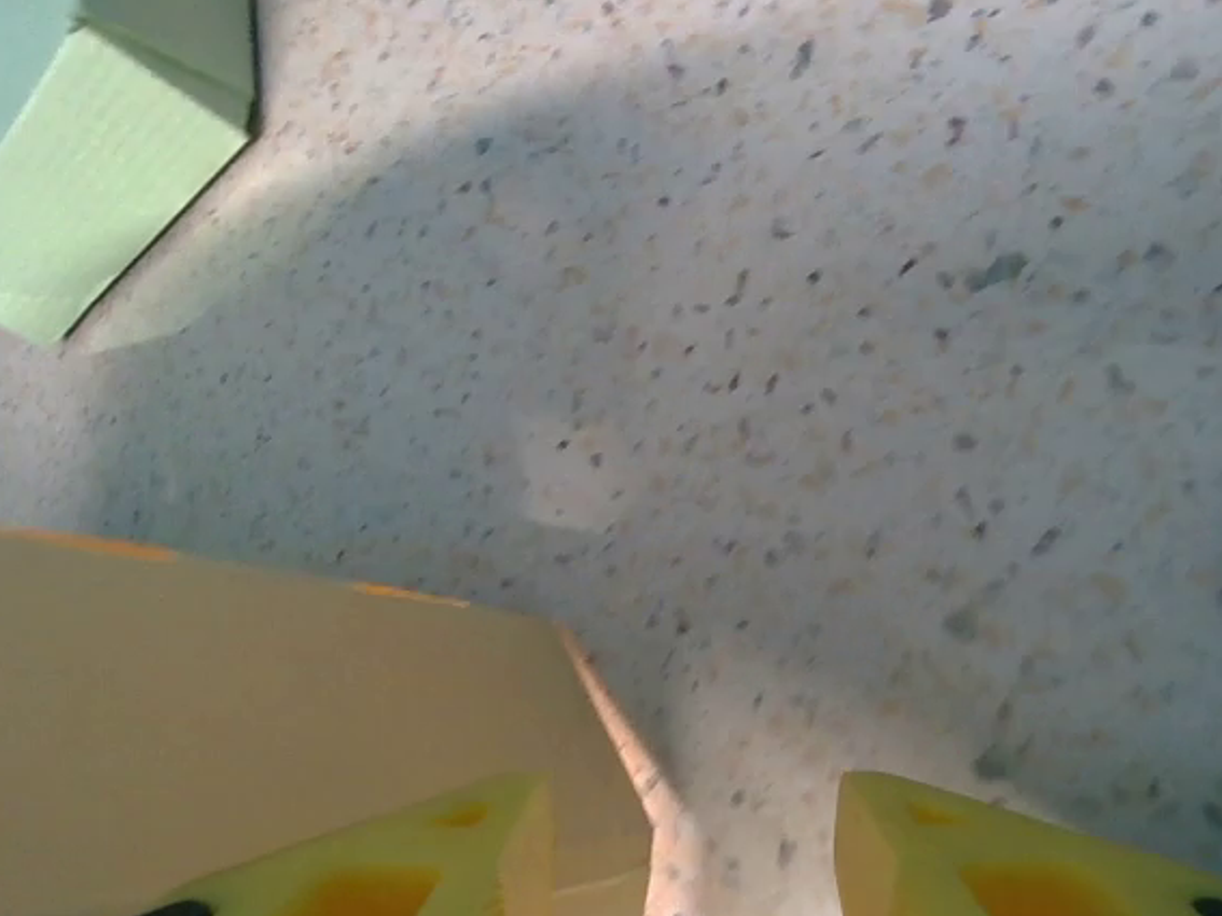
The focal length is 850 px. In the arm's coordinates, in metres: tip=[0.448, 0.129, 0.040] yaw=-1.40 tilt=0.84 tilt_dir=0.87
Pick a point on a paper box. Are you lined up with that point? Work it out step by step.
Paper box: at (119, 72)
Spot straight below the gripper: (808, 776)
Gap right in the image ≈ -0.160 m
Gap up in the image ≈ 0.152 m
Image right, in the arm's axes = (cos(yaw), sin(yaw)) = (cos(-1.40), sin(-1.40)) = (0.170, -0.985)
Image up, in the arm's axes = (-sin(yaw), cos(yaw)) = (0.985, 0.170)
Move = gap right × image right + gap up × image up = -0.160 × (0.170, -0.985) + 0.152 × (0.985, 0.170) = (0.123, 0.183) m
New position = tip + move = (0.448, 0.129) + (0.123, 0.183) = (0.571, 0.312) m
Distance to move = √(0.123² + 0.183²) = 0.220 m
Lined up (within 0.02 m)? 0.220 ≥ 0.02, so no
